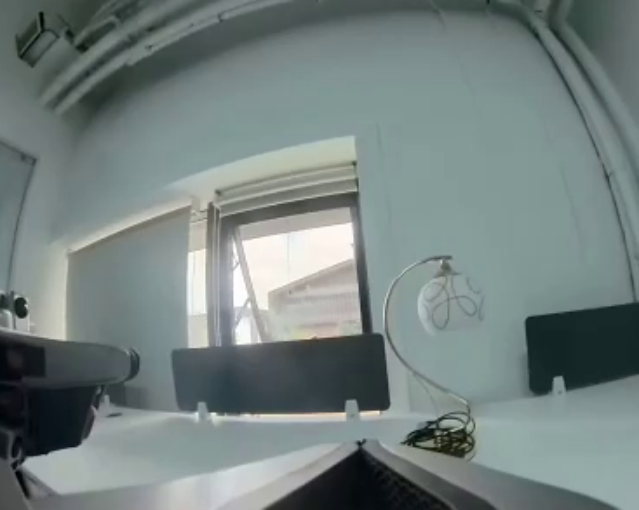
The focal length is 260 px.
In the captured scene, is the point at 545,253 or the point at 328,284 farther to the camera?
the point at 328,284

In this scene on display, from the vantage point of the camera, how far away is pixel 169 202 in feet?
4.483

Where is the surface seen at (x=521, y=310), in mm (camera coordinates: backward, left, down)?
(-681, -650, 155)

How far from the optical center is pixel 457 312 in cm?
40.4

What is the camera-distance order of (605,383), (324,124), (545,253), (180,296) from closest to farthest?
(605,383) < (545,253) < (324,124) < (180,296)

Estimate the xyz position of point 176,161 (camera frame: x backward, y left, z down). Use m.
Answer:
(-1.241, 0.683, -0.464)

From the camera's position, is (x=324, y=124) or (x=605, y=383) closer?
(x=605, y=383)

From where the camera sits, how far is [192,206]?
4.387ft

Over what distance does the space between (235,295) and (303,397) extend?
70.8cm

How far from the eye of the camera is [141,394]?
1133mm

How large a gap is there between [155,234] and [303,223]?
795 millimetres

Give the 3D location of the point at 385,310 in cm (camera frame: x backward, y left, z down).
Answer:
(-75.8, -19.7, 16.5)

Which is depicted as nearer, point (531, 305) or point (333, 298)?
point (531, 305)

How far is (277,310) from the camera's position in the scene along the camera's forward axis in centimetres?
120.4

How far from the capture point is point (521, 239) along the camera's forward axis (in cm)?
74.7

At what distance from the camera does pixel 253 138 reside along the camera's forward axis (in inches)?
44.87

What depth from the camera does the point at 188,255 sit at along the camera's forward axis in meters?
1.257

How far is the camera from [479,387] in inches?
25.45

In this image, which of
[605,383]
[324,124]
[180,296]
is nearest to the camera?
[605,383]

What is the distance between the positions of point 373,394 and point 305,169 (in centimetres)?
98.8

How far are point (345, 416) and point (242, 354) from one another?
1.264ft

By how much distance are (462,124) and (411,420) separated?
42.50 inches

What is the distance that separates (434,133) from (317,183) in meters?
0.532
